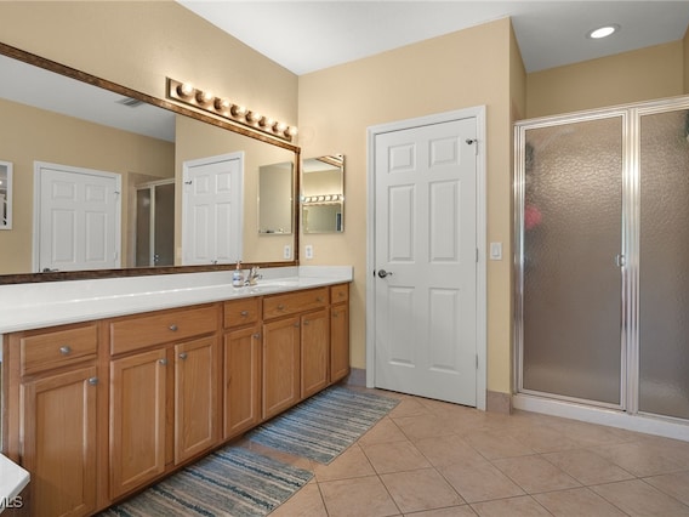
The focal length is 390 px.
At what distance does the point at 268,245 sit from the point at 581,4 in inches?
105

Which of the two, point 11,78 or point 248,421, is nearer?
point 11,78

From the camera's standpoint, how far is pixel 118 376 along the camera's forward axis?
156cm

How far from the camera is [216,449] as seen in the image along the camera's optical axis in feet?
7.01

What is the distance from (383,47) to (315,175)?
1.13 m

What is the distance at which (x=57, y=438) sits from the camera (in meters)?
1.37

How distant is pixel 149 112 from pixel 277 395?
1.87m

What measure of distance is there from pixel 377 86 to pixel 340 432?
2.59m

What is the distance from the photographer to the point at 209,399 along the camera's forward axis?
77.3 inches

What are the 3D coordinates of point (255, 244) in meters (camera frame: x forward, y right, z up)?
(3.01, -0.69, 0.11)

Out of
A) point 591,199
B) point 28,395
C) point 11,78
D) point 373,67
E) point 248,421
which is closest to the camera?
point 28,395

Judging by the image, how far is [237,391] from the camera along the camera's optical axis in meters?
2.14

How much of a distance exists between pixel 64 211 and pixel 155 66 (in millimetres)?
1060

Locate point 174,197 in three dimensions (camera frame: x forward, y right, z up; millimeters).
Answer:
(2364, -1050, 376)

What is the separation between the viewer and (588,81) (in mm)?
3348

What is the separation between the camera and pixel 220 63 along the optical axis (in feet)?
8.99

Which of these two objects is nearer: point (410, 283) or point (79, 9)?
point (79, 9)

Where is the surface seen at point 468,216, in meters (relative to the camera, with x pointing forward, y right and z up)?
(2.81, 0.87, 0.30)

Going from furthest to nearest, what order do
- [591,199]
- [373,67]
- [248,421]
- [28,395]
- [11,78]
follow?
[373,67], [591,199], [248,421], [11,78], [28,395]

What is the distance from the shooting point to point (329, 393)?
3.06 m

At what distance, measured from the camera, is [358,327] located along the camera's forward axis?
10.7ft

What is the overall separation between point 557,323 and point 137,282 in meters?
2.72
